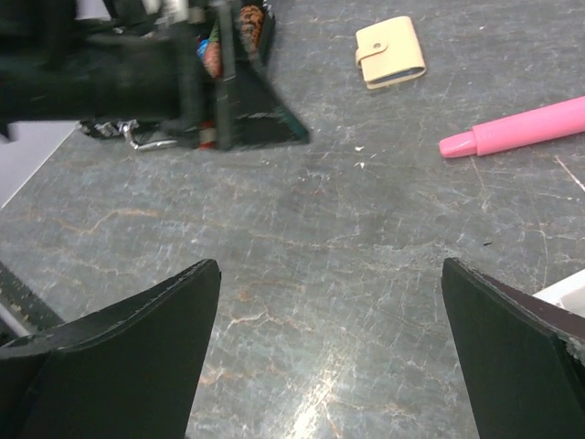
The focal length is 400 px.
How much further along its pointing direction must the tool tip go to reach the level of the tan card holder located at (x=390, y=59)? 39.5 cm
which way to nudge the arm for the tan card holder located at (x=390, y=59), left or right right
